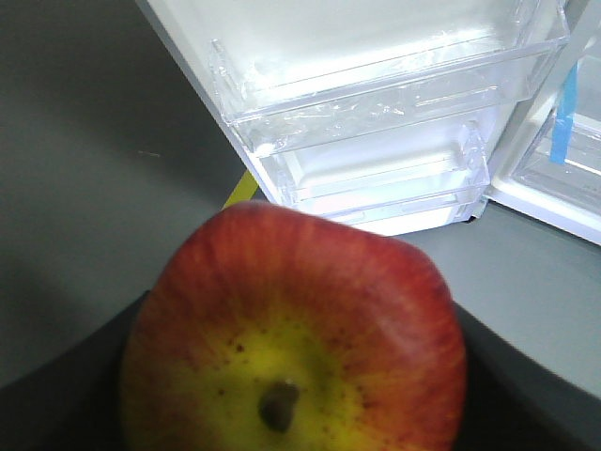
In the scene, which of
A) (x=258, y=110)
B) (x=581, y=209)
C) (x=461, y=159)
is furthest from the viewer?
(x=581, y=209)

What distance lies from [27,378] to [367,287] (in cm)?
6.0

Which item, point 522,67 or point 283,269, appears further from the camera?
point 522,67

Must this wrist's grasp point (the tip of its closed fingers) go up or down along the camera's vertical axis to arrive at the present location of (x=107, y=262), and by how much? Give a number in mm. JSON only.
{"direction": "down", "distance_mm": 107}

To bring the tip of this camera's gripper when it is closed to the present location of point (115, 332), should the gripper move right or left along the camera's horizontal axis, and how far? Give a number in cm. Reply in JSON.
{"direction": "left", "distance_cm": 3.7}

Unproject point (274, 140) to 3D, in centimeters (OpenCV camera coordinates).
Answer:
(-2.1, -6.6, 43.4)

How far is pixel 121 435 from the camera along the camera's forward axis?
0.291ft

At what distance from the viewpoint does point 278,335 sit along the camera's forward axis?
0.280 feet

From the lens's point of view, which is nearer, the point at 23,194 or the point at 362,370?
the point at 362,370

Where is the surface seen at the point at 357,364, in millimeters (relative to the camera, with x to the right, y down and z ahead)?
(11, 28, 84)

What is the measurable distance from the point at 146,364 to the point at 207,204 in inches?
46.31

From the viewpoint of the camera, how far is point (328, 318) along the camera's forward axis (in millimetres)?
85

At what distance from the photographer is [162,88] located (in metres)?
1.414

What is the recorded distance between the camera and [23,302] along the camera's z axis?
1.251 meters

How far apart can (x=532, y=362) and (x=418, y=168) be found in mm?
670

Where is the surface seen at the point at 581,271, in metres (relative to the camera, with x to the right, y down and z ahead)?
(0.660, 0.140, 1.081)

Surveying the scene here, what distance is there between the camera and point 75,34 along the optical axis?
1573 mm

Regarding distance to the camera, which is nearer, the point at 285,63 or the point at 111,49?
the point at 285,63

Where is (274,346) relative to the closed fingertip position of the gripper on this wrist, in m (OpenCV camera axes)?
(-0.004, -0.005, -0.035)

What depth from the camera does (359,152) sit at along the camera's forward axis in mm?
690

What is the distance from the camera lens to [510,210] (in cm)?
117.3

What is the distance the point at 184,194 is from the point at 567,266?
0.974 meters

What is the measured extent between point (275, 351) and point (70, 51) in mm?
1734

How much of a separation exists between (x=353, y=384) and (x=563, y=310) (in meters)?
1.179

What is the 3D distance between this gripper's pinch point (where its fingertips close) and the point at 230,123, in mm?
299

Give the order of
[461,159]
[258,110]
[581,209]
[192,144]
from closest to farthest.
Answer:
[258,110], [461,159], [581,209], [192,144]

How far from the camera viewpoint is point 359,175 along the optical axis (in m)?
0.727
